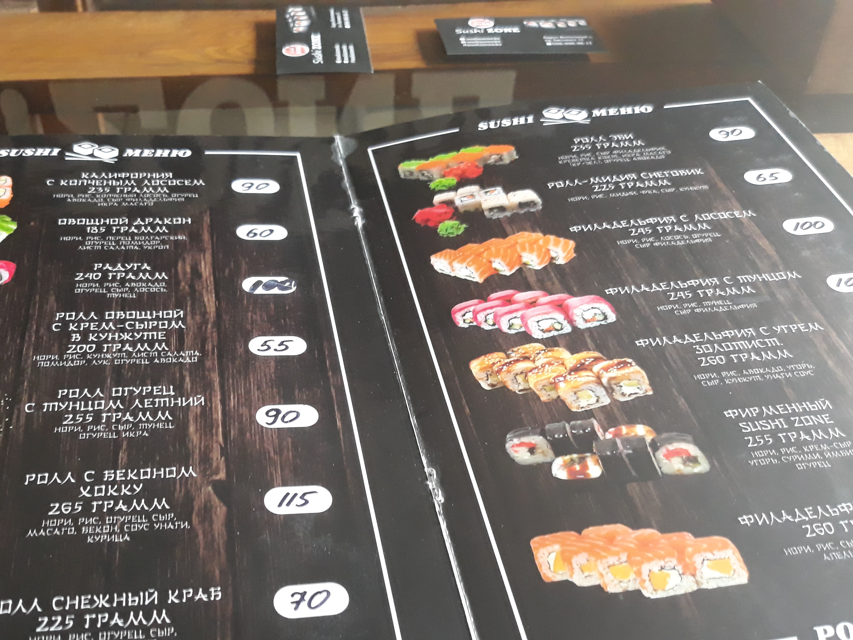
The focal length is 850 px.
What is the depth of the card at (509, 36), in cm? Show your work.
Endpoints: (440, 36), (596, 36)
Real size ~ 8.8 cm
Apparent size = 596 - 440 = 156 px
Distance from the camera = focal length * real size / apparent size = 850 * 8.8 / 156 = 47.9 cm
